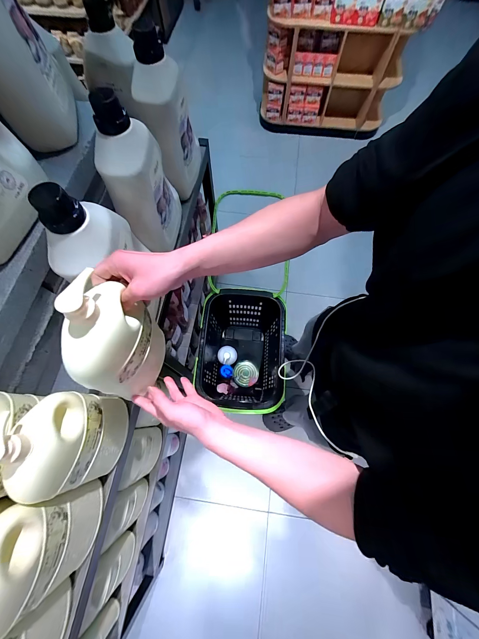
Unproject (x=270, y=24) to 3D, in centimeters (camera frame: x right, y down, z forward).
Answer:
(21.2, -199.8, 171.1)

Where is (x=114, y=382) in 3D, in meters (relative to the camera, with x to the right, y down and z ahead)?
(-0.188, 0.095, 0.380)

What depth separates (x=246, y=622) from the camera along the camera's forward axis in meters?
1.189

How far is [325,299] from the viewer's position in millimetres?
1665

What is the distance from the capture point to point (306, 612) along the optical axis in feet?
4.257

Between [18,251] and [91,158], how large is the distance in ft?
0.761

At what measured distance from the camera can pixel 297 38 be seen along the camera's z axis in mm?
1708

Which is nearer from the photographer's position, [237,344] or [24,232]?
[24,232]

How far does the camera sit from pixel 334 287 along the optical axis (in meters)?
1.611

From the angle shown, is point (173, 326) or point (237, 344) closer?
point (173, 326)

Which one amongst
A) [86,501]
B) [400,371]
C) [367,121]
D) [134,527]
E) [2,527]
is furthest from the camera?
[367,121]

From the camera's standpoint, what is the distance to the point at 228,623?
1157 millimetres

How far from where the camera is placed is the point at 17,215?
1.398ft

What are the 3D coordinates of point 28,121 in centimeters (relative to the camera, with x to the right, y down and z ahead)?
(-40.8, -38.3, 48.8)

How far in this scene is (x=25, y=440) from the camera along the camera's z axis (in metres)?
0.342

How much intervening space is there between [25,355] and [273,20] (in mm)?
2455

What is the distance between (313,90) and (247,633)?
332.2 cm

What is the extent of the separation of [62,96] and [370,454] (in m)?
0.830

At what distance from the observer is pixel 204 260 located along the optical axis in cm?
36.5

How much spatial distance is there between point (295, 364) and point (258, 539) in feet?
3.283

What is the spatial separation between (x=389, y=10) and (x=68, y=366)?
8.309 ft

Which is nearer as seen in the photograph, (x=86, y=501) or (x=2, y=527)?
(x=2, y=527)

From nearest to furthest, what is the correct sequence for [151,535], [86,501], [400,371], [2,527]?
[400,371] → [2,527] → [86,501] → [151,535]
